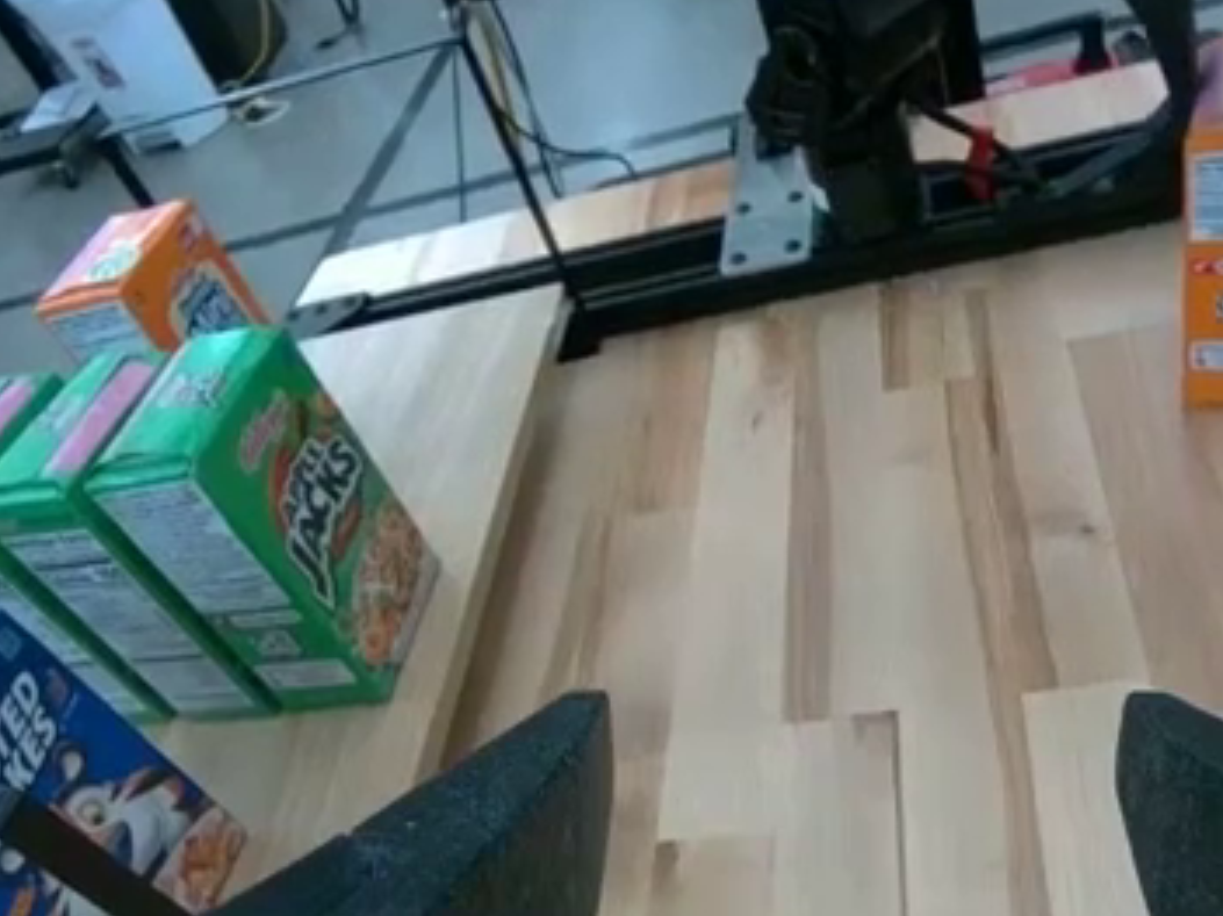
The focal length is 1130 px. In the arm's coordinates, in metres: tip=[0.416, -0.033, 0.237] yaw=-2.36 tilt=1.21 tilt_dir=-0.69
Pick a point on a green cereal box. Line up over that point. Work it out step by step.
Green cereal box: at (242, 485)
Going straight down, the gripper lands: below the image
Gap right in the image ≈ -0.203 m
Gap up in the image ≈ 0.209 m
Image right, in the arm's axes = (cos(yaw), sin(yaw)) = (cos(-2.36), sin(-2.36)) = (-0.710, -0.704)
Image up, in the arm's axes = (-sin(yaw), cos(yaw)) = (0.704, -0.710)
Move = gap right · image right + gap up · image up = -0.203 · (-0.710, -0.704) + 0.209 · (0.704, -0.710) = (0.291, -0.005) m
New position = tip + move = (0.416, -0.033) + (0.291, -0.005) = (0.707, -0.038) m
Distance to move = √(0.291² + (-0.005)²) = 0.291 m
Lined up before the move (within 0.02 m)? 0.291 ≥ 0.02, so no
